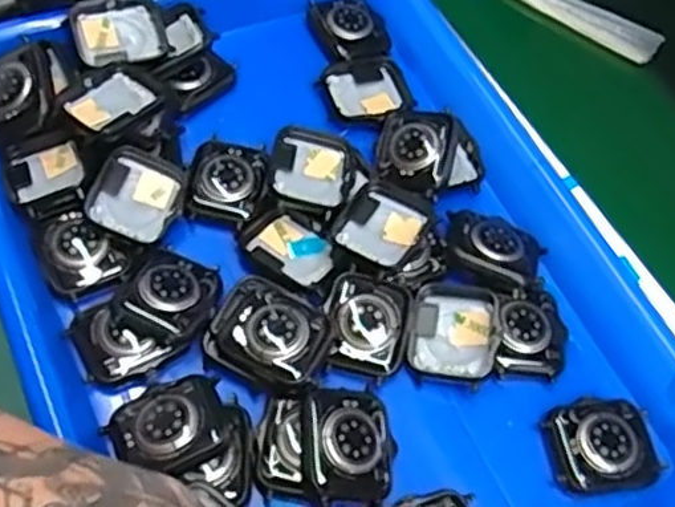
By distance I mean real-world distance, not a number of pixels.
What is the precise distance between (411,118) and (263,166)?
78mm

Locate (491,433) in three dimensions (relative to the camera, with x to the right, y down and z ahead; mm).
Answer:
(65, 76, 337)

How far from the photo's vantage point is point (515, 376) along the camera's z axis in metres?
0.344

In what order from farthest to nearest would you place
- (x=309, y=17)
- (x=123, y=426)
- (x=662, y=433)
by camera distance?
(x=309, y=17), (x=662, y=433), (x=123, y=426)

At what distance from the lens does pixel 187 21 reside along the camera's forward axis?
39.9cm

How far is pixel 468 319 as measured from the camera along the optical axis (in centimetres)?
35.2

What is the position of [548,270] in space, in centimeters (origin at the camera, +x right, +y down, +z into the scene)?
(9.9, 0.8, 37.5)

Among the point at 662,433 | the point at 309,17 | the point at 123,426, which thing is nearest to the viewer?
the point at 123,426

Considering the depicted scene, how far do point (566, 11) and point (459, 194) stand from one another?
16.3cm

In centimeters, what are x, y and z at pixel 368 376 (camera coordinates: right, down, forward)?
(1.3, 5.1, 33.3)

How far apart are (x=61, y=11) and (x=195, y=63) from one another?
0.227 ft

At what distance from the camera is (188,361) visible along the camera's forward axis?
32.9 cm

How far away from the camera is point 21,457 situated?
0.235m

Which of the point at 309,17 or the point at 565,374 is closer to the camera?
the point at 565,374

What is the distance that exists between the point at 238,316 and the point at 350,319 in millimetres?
47

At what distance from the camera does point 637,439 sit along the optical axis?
329mm

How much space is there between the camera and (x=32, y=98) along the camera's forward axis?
355mm

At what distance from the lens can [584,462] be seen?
324 mm

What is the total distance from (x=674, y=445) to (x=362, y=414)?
13.2 centimetres

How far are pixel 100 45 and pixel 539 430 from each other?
0.271 metres

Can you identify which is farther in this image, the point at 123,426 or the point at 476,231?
the point at 476,231

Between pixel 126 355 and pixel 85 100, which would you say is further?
pixel 85 100

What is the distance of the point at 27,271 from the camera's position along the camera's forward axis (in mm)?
337
